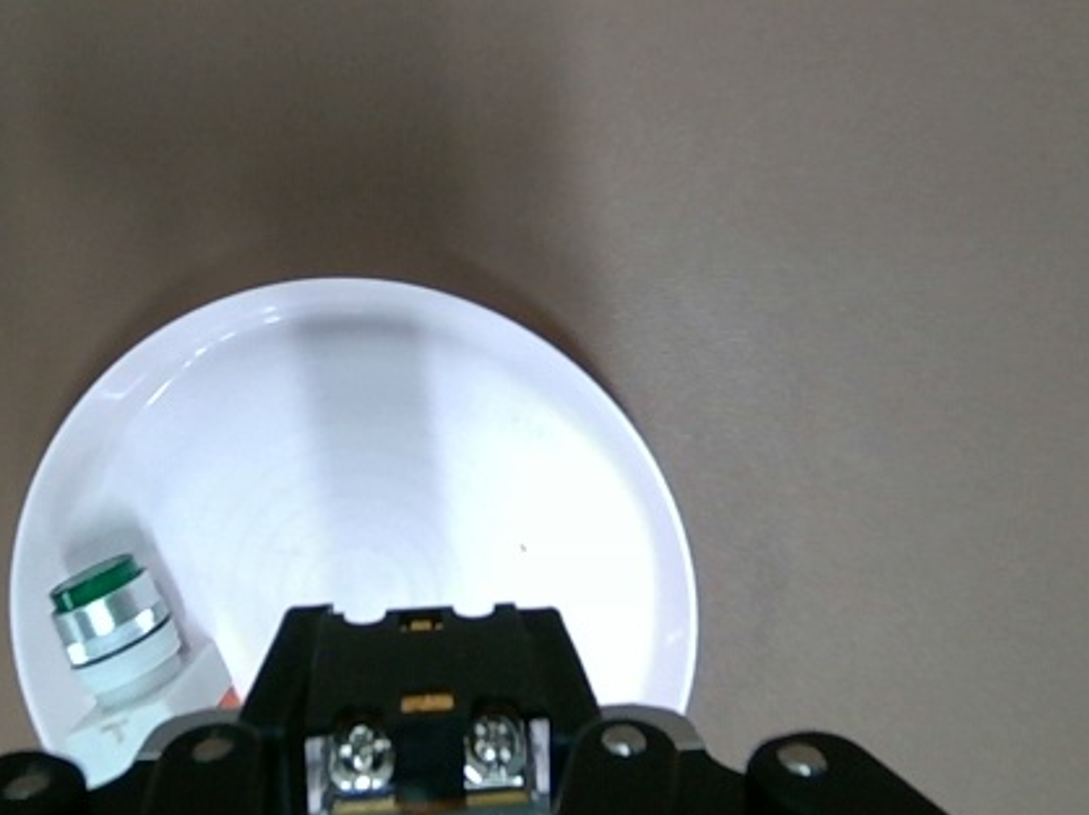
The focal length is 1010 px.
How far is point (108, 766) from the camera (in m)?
0.257
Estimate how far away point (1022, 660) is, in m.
0.279
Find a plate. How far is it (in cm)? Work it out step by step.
Pixel: (368, 446)
Edges: (20, 524), (662, 484)
Apparent size = sqrt((662 - 20)^2 + (524 - 484)^2) = 643 px
Actual size: about 17.1 cm
Depth = focal length * actual size / apparent size = 1010 * 17.1 / 643 = 26.9 cm
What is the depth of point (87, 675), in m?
0.257
